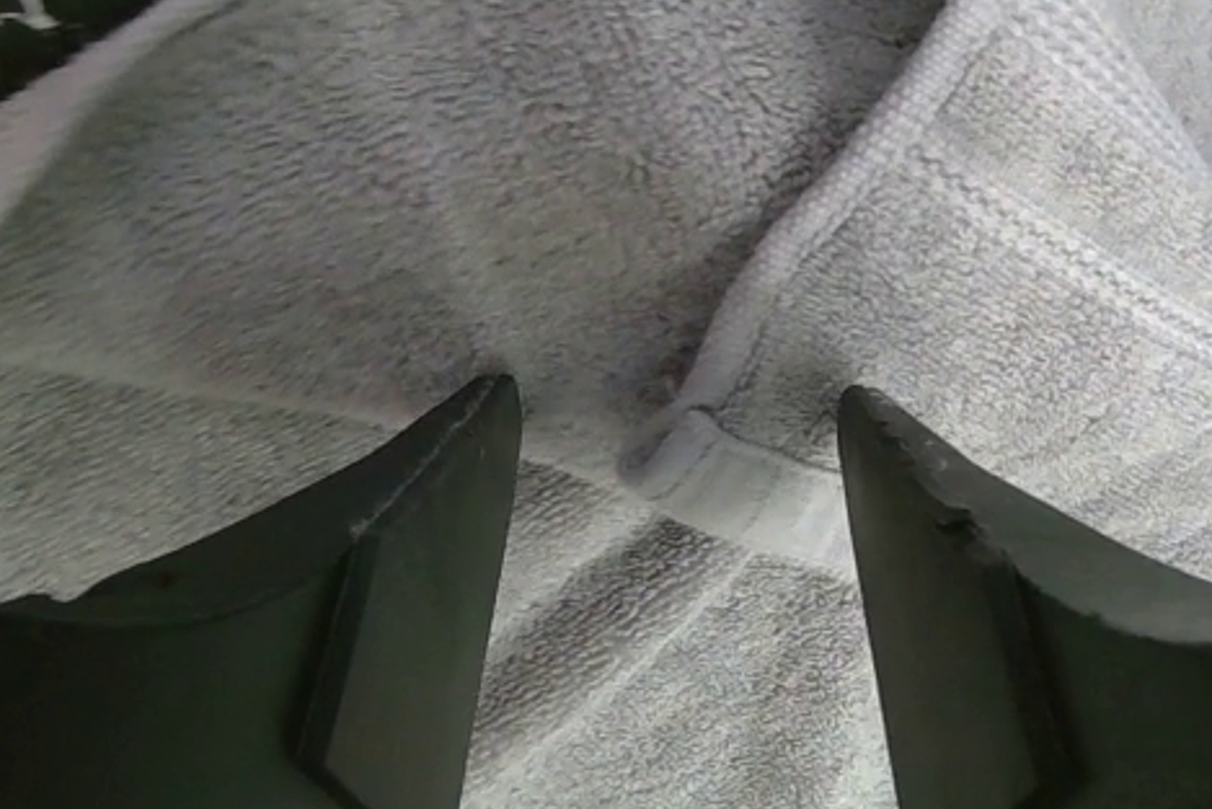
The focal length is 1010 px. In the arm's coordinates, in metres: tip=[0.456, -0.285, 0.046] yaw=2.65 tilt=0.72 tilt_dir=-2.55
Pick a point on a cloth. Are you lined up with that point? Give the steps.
Cloth: pixel (1063, 112)
Spot straight below the gripper: (678, 408)
Gap right in the image ≈ 0.054 m
Gap up in the image ≈ 0.044 m
Image right, in the arm's axes = (cos(yaw), sin(yaw)) = (cos(2.65), sin(2.65)) = (-0.882, 0.472)
Image up, in the arm's axes = (-sin(yaw), cos(yaw)) = (-0.472, -0.882)
Move = gap right · image right + gap up · image up = 0.054 · (-0.882, 0.472) + 0.044 · (-0.472, -0.882) = (-0.068, -0.013) m
New position = tip + move = (0.456, -0.285) + (-0.068, -0.013) = (0.388, -0.298) m
Length of the move = √((-0.068)² + (-0.013)²) = 0.069 m
Lined up (within 0.02 m)? 0.069 ≥ 0.02, so no
